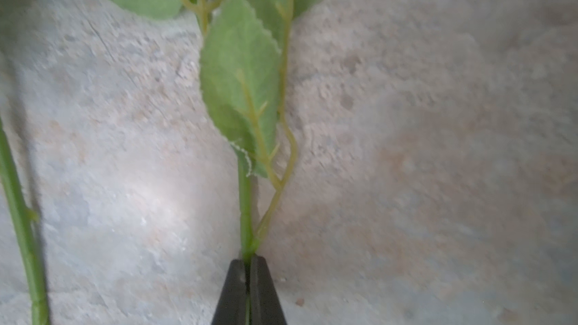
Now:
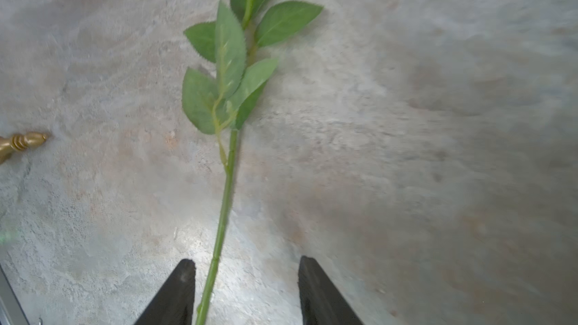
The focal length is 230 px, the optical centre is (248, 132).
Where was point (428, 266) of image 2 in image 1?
[341, 230]
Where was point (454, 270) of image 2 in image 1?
[375, 227]
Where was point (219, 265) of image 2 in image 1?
[51, 305]
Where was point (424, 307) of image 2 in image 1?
[338, 282]
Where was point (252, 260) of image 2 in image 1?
[98, 286]
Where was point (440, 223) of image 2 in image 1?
[357, 167]
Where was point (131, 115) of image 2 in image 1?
out of view
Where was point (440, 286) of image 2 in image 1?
[358, 251]
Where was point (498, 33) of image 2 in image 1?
out of view
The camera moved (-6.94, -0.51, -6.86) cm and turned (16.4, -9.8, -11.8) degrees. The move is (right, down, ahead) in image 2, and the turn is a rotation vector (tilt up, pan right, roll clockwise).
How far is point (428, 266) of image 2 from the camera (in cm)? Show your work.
Same point in image 1: (341, 230)
Lens distortion: small, but non-square pixels can throw off triangulation
Estimated depth: about 14.4 cm
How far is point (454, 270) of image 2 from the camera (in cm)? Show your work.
Same point in image 1: (375, 227)
Lens distortion: small, but non-square pixels can throw off triangulation
Estimated depth: about 14.1 cm
